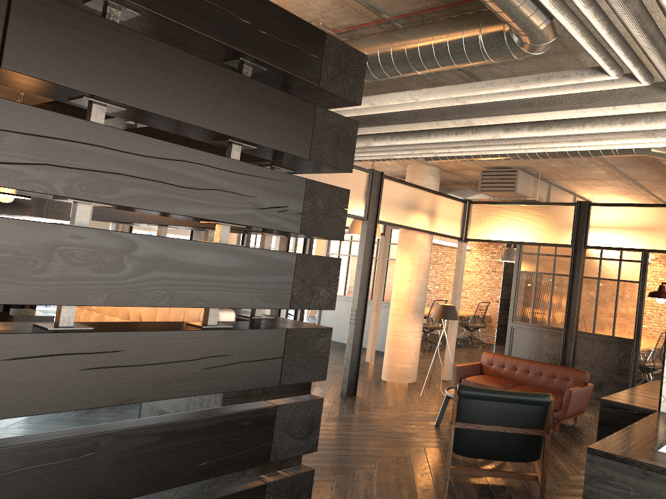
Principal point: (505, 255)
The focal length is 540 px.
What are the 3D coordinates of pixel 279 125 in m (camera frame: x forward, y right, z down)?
(2.63, -1.09, -0.63)

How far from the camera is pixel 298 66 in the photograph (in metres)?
2.69

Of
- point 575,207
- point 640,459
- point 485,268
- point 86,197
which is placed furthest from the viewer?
point 485,268

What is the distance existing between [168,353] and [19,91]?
163cm

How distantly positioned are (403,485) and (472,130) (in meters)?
2.79

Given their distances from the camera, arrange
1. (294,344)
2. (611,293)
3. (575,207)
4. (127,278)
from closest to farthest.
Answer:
1. (127,278)
2. (294,344)
3. (575,207)
4. (611,293)

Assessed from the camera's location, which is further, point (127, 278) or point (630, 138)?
point (630, 138)

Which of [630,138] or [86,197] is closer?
[86,197]

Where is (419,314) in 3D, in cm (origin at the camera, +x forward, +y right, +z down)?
(771, -121, 84)

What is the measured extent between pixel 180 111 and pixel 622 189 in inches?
256

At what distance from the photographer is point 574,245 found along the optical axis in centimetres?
727

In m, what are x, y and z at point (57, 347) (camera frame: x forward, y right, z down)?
(1.93, -1.60, 0.33)

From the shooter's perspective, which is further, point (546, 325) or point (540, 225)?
point (546, 325)

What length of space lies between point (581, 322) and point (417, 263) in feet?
8.65

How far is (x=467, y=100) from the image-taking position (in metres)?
3.61

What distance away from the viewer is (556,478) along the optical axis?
14.5ft

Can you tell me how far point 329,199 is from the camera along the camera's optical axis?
291 centimetres

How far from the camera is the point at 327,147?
9.43 ft

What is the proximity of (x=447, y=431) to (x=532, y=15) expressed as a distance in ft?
13.7

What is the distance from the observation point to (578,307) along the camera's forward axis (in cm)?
716

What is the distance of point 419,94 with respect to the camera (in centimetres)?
365

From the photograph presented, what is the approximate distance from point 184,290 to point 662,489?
2.22 meters

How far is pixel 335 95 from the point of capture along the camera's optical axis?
115 inches
